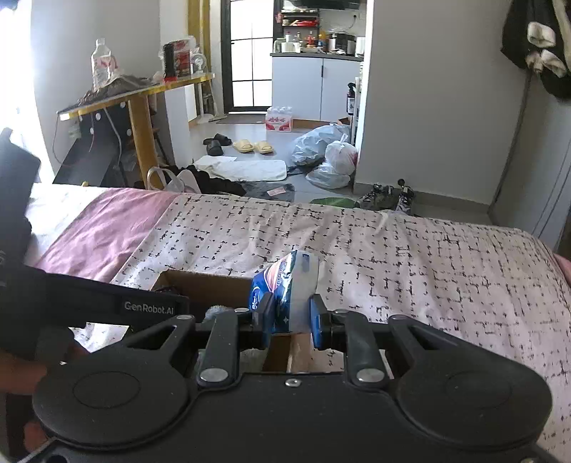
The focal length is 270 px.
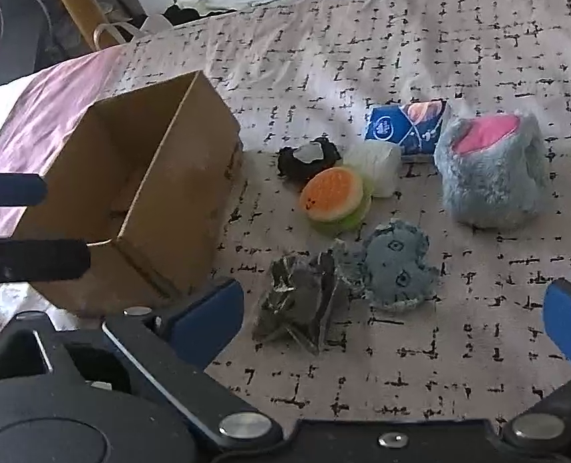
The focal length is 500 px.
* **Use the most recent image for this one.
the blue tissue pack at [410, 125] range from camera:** 0.403 m
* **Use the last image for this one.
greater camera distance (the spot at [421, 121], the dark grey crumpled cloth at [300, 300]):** the spot at [421, 121]
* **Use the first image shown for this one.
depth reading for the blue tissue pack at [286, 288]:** 0.137 m
